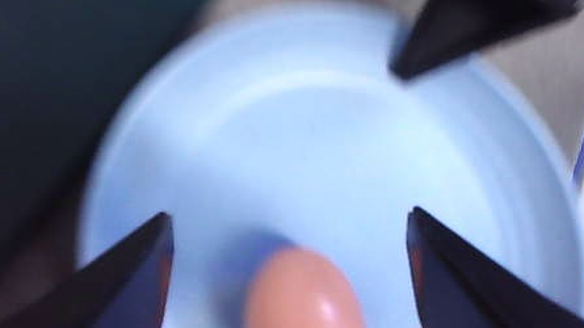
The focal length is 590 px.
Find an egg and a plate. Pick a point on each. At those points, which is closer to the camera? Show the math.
Egg: pixel (303, 318), depth ≈ 23.1 cm
Plate: pixel (274, 134), depth ≈ 31.3 cm
Comparison: 23.1 < 31.3
Closer to the camera: egg
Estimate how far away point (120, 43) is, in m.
0.333
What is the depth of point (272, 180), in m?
0.302
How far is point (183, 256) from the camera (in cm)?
28.5
